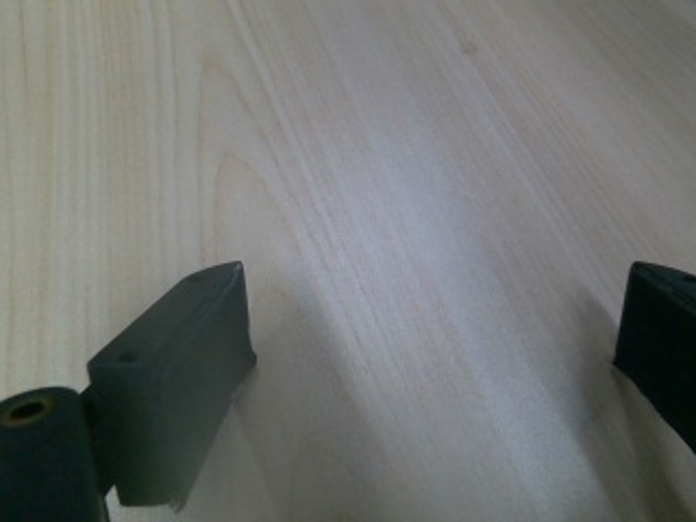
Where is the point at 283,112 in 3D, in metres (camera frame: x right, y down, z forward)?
(-0.018, -0.044, 0.140)

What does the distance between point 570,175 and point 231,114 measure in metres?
0.097

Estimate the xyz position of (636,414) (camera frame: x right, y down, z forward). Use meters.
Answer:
(0.059, 0.031, 0.091)

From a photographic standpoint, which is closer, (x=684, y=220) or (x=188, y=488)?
(x=188, y=488)

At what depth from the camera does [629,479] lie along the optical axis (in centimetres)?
8.6

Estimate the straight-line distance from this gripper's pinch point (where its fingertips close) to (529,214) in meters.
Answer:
0.033

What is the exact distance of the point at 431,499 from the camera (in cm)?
8.8

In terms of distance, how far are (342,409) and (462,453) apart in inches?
1.00

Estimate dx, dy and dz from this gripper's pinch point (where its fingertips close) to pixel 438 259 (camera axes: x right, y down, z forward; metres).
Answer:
(0.003, -0.007, 0.001)

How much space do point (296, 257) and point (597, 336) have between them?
0.071 meters

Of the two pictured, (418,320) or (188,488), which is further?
(418,320)

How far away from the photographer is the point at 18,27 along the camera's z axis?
169 millimetres

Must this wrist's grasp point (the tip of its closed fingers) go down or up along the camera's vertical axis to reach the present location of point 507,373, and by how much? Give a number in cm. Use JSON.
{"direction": "down", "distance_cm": 1.7}

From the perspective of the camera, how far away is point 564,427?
91 mm

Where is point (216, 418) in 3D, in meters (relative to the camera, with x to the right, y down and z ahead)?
(-0.020, 0.025, 0.076)

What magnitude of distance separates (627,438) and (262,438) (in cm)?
7.3

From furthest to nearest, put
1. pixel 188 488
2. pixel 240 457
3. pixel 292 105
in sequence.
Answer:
pixel 292 105
pixel 240 457
pixel 188 488

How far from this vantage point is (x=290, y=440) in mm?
96

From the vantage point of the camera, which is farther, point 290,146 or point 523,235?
point 290,146

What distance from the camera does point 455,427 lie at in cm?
9.4

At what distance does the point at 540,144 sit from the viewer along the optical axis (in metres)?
0.127

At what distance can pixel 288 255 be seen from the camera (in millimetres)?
117

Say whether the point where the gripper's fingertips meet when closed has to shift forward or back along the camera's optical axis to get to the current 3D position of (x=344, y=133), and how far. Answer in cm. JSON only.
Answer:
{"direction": "forward", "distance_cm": 2.3}

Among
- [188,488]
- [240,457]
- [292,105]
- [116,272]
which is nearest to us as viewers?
[188,488]

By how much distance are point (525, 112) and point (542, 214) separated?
36mm

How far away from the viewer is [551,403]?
0.308ft
